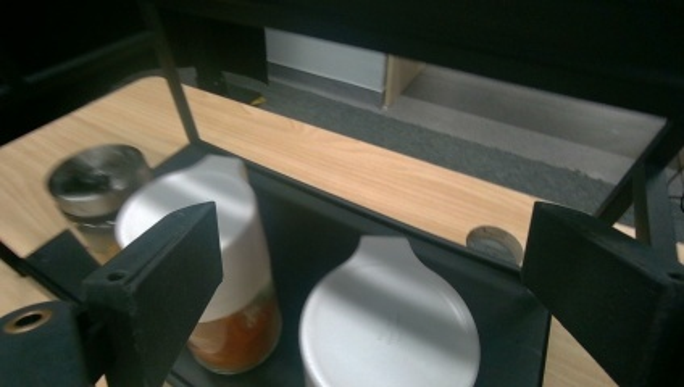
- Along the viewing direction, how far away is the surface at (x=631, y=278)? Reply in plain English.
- The z-distance from the camera to the surface at (x=631, y=278) is 6.5 centimetres.
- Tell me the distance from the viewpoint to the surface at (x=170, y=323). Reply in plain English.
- The camera's distance to the surface at (x=170, y=323) comes out to 6.9 centimetres.
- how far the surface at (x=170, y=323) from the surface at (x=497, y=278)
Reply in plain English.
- The Euclidean distance from the surface at (x=170, y=323) to the surface at (x=497, y=278) measures 27.3 centimetres.
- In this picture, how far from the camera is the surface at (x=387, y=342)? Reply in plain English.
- The z-distance from the camera to the surface at (x=387, y=342) is 12.4 centimetres.
